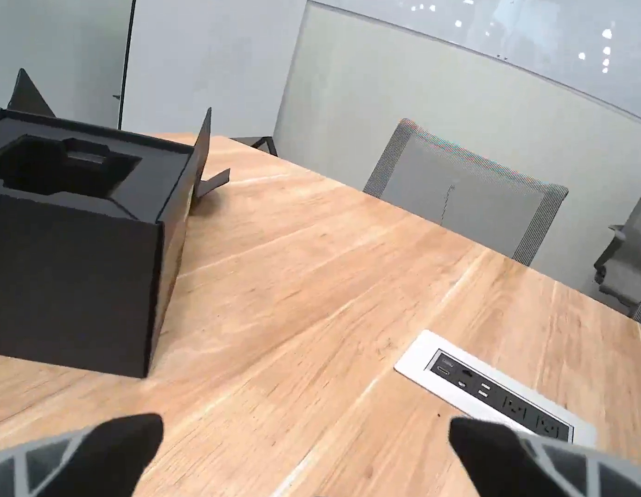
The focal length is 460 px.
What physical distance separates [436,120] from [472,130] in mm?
220

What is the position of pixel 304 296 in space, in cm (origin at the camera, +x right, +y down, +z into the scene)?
(-2.0, 6.0, 58.7)

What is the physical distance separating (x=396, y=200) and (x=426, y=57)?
70.62 inches

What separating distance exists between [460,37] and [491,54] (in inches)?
7.99

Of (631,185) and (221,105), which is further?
(221,105)

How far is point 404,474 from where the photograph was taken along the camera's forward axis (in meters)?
0.369

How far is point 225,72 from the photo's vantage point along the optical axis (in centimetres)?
251.1

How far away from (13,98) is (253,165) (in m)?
0.600

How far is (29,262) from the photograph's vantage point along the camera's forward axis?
1.037ft

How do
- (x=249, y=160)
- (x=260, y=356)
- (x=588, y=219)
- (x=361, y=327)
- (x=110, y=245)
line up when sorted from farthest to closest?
(x=588, y=219), (x=249, y=160), (x=361, y=327), (x=260, y=356), (x=110, y=245)

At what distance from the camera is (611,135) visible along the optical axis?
2235mm

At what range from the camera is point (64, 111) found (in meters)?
2.064

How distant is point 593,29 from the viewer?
7.113 ft

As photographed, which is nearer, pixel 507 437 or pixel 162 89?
pixel 507 437

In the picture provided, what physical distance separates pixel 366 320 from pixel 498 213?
0.627 m

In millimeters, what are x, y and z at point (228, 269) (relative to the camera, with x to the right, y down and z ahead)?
(-122, 24, 597)

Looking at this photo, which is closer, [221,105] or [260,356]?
[260,356]

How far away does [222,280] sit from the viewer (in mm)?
567

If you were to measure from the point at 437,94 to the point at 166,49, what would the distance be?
1.489 meters

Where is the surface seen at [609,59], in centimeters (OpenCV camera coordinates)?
(144.5, -96.7, 216.5)

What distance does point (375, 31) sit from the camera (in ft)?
8.968

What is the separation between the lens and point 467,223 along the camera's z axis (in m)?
1.093

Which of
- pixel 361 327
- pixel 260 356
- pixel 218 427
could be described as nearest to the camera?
pixel 218 427
